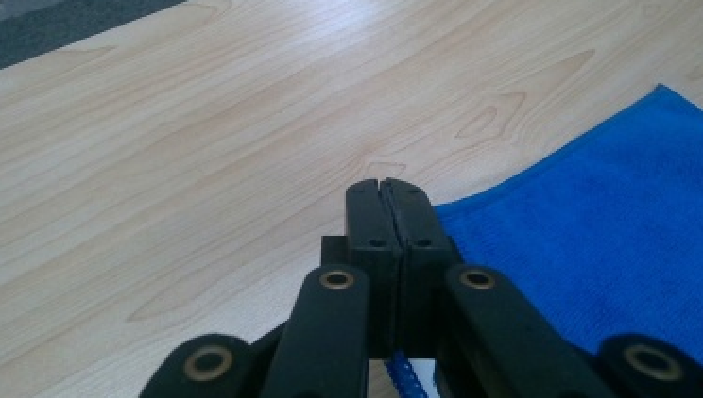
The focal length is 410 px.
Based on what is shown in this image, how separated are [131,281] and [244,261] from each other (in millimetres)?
53

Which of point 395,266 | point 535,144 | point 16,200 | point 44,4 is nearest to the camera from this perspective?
point 395,266

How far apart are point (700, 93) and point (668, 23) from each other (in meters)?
0.07

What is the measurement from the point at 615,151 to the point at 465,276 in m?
0.22

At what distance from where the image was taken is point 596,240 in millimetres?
215

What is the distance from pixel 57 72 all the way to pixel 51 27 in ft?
3.49

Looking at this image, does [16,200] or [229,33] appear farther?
[229,33]

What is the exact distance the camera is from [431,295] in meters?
0.08

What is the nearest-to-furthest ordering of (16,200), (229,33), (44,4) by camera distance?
(16,200) → (229,33) → (44,4)

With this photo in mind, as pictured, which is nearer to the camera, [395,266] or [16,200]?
[395,266]

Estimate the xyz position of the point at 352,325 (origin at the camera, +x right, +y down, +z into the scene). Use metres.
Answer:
(0.000, 0.019, 0.062)

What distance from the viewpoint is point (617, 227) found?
219 mm

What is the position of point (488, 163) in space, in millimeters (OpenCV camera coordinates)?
(78, -21, 236)

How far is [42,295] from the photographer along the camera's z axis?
0.602 feet

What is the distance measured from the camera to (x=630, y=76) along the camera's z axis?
0.28m

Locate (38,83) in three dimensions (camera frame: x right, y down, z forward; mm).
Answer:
(-187, -69, 236)

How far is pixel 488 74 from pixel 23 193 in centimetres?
27.7

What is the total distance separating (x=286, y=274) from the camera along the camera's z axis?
19.7 cm

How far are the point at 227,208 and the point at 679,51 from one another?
1.067 feet

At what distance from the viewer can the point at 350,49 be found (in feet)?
0.88

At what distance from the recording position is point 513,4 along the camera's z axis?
30.2 centimetres

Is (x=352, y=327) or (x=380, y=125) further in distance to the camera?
(x=380, y=125)

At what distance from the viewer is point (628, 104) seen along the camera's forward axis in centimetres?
26.5
